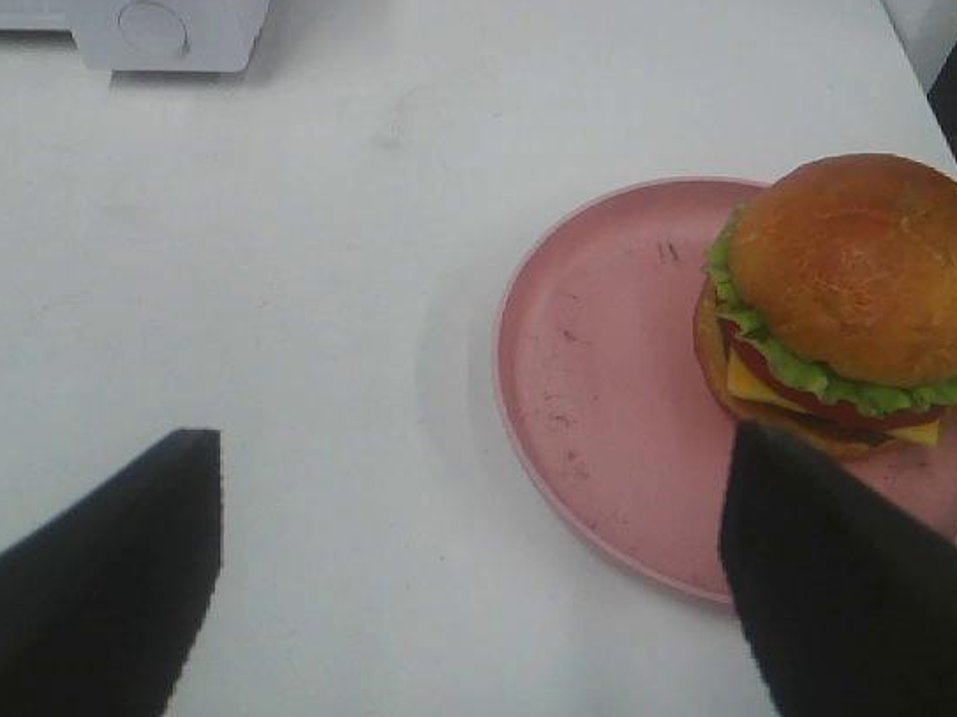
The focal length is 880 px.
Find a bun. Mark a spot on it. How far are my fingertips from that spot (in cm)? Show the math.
Where the fingertips would meet: pixel (475, 488), depth: about 12.0 cm
Bun: pixel (875, 266), depth: about 29.4 cm
Ahead = object depth - fingertip depth = 29.4 - 12.0 = 17.4 cm
Right of the fingertips: about 13.3 cm
Down from the fingertips: about -2.9 cm
Total distance = sqrt(ahead^2 + right^2 + down^2) = sqrt(17.4^2 + 13.3^2 + (-2.9)^2) = 22.1 cm
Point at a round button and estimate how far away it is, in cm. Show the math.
Position in the image: (150, 25)
Edge pixels: (120, 29), (185, 29)
Span in the image = 185 - 120 = 65 px
True span: about 3.5 cm
Distance = focal length * true span / span in the image = 880 * 3.5 / 65 = 47.4 cm
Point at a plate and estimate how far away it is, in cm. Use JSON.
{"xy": [621, 434], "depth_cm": 38.2}
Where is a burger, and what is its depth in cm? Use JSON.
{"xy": [859, 298], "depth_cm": 29.6}
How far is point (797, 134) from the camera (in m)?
0.50
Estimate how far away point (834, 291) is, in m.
0.30
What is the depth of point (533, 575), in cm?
35.0
